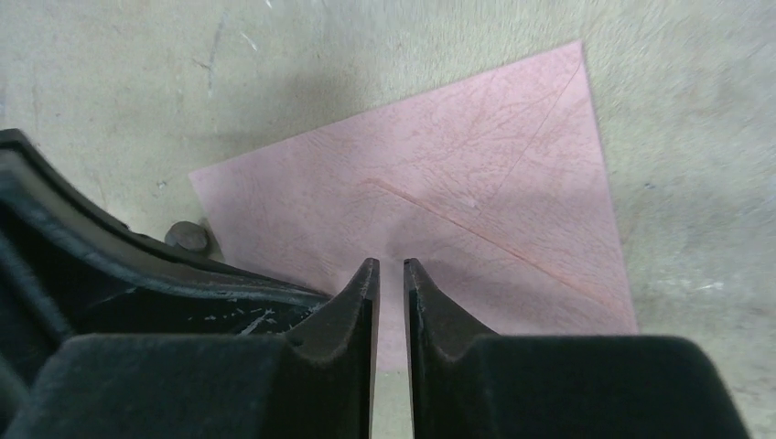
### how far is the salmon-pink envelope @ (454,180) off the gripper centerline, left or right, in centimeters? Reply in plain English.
The left/right displacement of the salmon-pink envelope @ (454,180) relative to the tool tip is 2.4 cm to the right.

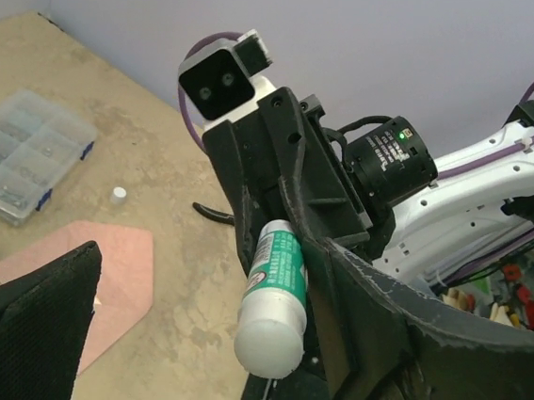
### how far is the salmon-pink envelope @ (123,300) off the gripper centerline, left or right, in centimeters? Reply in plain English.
The left/right displacement of the salmon-pink envelope @ (123,300) relative to the tool tip is 13.2 cm to the left.

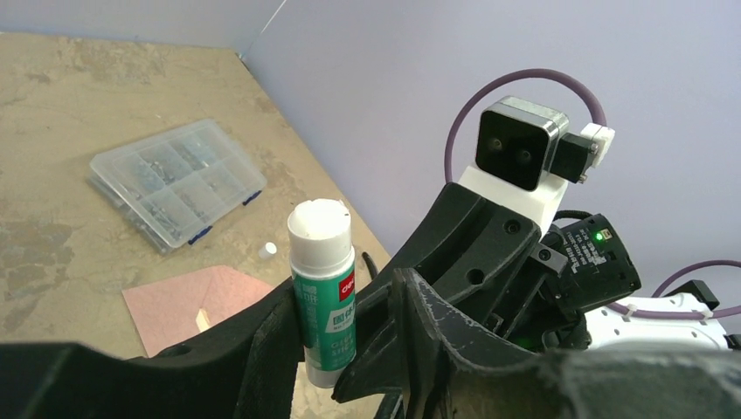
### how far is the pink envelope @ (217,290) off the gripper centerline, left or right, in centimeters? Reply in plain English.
The left/right displacement of the pink envelope @ (217,290) relative to the tool tip is 19.8 cm to the left.

